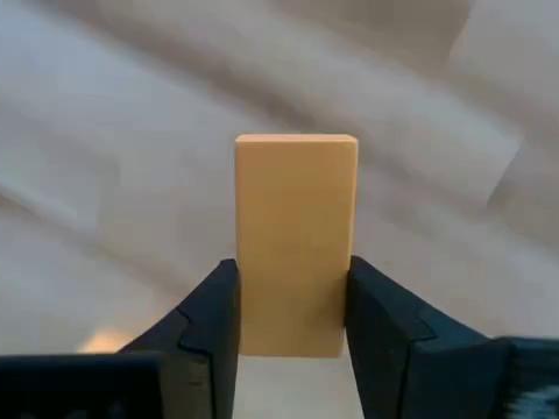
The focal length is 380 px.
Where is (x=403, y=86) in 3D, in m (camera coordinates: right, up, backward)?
(0.057, 0.056, -0.178)

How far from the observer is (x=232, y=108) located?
0.585ft

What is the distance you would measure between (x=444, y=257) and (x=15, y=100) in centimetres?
22.4

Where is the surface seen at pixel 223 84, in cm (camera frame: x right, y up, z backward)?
(-2.7, 5.9, -17.7)

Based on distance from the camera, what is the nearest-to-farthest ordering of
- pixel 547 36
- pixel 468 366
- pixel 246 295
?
pixel 468 366
pixel 246 295
pixel 547 36

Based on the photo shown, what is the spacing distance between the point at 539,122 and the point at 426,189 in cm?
5.8

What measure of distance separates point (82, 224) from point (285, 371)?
0.13m

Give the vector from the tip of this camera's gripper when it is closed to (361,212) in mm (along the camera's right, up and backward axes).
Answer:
(37, 18, -76)

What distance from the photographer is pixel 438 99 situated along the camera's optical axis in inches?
7.04

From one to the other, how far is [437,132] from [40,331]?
0.739 ft

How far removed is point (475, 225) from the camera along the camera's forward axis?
0.19m

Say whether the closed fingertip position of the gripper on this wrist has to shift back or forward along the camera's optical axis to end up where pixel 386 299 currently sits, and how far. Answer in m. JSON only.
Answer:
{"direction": "back", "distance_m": 0.030}

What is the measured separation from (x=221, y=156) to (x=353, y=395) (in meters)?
0.14

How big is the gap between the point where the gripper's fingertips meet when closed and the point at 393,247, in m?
0.09

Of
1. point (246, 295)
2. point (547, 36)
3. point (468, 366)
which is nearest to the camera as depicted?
point (468, 366)

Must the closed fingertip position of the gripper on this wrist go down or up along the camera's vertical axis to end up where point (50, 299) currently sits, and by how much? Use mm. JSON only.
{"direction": "down", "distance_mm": 29}

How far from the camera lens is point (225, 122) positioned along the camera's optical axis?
0.18 m

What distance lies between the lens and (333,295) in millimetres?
98

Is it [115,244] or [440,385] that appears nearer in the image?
[440,385]

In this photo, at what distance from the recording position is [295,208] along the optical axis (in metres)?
0.09

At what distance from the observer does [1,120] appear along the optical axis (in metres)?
0.18

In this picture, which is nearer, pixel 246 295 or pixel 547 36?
pixel 246 295

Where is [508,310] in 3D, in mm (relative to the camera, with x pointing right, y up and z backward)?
(111, -49, -192)

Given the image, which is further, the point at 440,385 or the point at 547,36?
the point at 547,36

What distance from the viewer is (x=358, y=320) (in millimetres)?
87

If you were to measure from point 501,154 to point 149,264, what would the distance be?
0.18 metres

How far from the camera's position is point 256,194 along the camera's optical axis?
94mm
